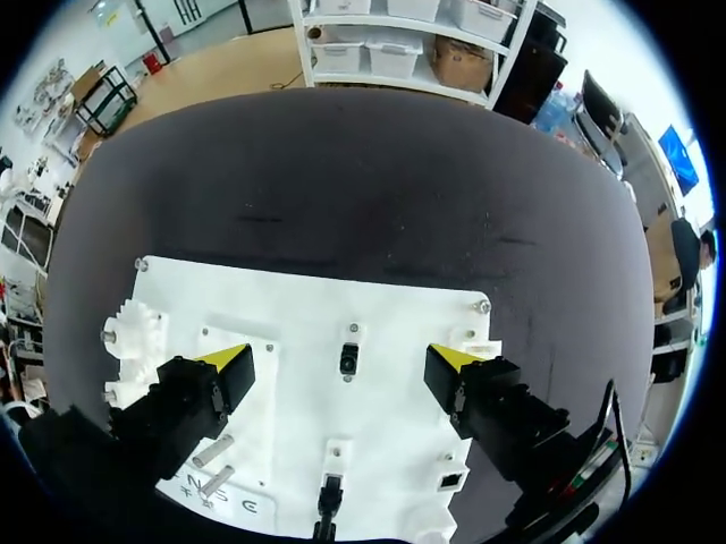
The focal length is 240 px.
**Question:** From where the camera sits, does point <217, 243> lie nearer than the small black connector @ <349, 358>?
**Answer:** no

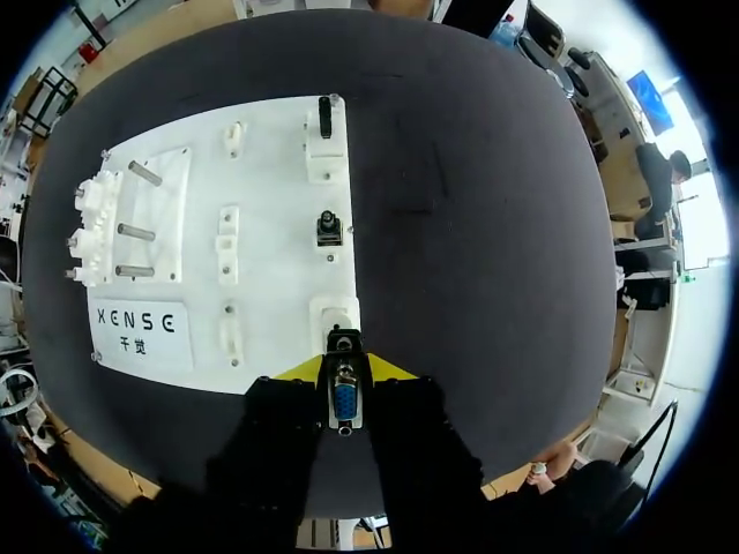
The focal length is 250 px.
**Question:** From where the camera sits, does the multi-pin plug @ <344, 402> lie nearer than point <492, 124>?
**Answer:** yes

